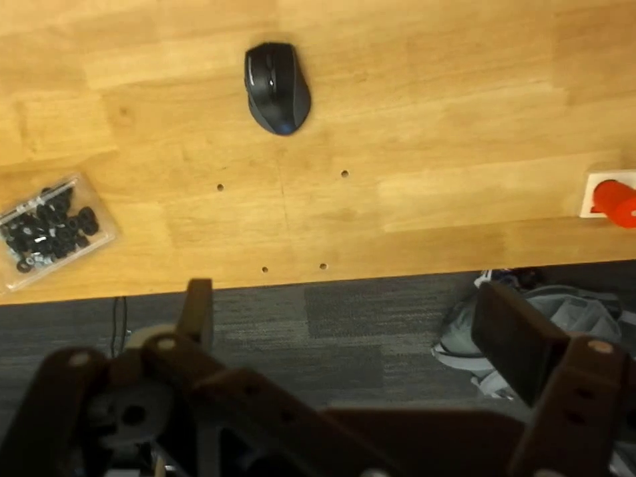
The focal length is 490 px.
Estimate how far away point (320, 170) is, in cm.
61.1
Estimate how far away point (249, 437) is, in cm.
8.3
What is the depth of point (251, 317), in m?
1.604
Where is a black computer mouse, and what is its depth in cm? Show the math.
Position in the image: (277, 91)
Opposite edges: (261, 45), (290, 133)
Apparent span = sqrt((290 - 261)^2 + (133 - 45)^2) = 93 px
Real span ≈ 10.3 cm
Distance from the camera = focal length * real span / apparent span = 490 * 10.3 / 93 = 54.3 cm
